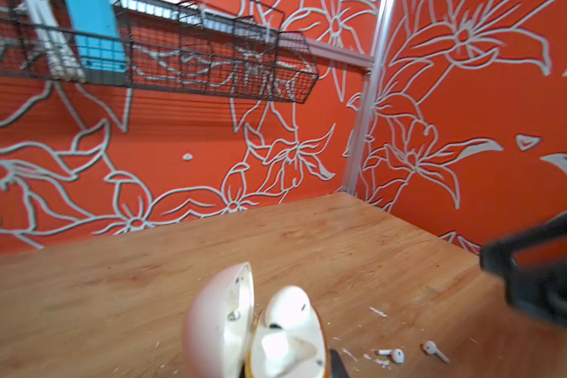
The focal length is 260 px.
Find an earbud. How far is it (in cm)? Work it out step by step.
Position in the image: (287, 312)
Edges: (265, 312), (309, 302)
Apparent size = √((309 - 265)² + (312 - 302)²) = 45 px
Real size ≈ 1.5 cm
Depth = focal length × real size / apparent size = 260 × 1.5 / 45 = 8.7 cm
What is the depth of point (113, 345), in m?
0.33
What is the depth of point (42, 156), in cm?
45.3
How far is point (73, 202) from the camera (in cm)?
50.3
